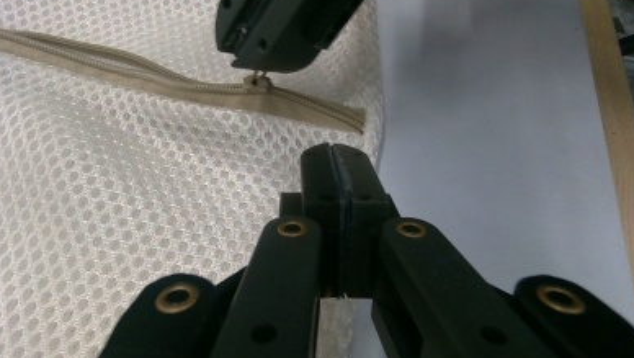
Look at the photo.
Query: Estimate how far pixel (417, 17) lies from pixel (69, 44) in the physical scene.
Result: 14.0 cm
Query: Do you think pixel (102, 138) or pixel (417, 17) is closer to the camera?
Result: Pixel (102, 138)
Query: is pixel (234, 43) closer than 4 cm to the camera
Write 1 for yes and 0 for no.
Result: 0
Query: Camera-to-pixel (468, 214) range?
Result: 11.6 cm
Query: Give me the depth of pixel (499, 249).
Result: 11.1 cm
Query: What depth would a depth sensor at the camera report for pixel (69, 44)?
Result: 12.4 cm
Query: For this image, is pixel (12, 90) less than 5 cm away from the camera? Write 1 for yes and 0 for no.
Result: 0
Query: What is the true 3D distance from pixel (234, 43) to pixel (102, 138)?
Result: 5.3 cm
